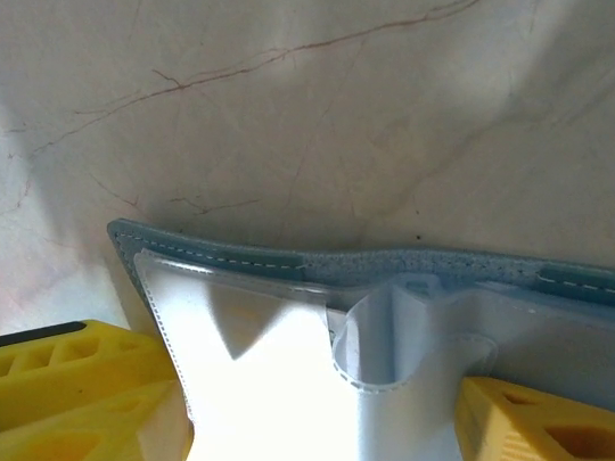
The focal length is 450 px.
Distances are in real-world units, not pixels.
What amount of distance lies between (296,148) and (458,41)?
0.115ft

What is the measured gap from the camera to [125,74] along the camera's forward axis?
100 mm

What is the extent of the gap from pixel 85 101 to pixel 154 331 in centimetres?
7.4

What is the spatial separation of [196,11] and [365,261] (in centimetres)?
5.7

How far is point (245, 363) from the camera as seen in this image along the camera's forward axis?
11.0 centimetres

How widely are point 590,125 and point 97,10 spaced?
96 millimetres

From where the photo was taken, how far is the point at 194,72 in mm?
91

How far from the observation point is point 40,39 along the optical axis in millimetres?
107

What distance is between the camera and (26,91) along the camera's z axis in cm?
11.8

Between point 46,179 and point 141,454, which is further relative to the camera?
point 46,179

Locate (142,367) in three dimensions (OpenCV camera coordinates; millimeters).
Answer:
(-48, 40, 131)

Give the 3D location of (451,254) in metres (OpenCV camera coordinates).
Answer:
(0.026, 0.004, 0.082)

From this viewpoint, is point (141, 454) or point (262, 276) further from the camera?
point (262, 276)

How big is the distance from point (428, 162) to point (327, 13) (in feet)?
0.098

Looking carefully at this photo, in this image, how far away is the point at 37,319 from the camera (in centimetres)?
18.3

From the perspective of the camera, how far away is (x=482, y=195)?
76 millimetres

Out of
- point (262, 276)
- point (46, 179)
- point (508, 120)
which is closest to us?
point (508, 120)

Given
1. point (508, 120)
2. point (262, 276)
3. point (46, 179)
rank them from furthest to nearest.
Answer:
point (46, 179), point (262, 276), point (508, 120)

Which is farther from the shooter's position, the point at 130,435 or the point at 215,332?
the point at 215,332

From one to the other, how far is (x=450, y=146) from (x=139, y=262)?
7.6cm

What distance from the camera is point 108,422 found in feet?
0.238

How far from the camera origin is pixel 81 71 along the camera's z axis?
10.5cm

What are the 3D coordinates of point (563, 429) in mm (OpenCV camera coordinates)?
(41, 32, 70)
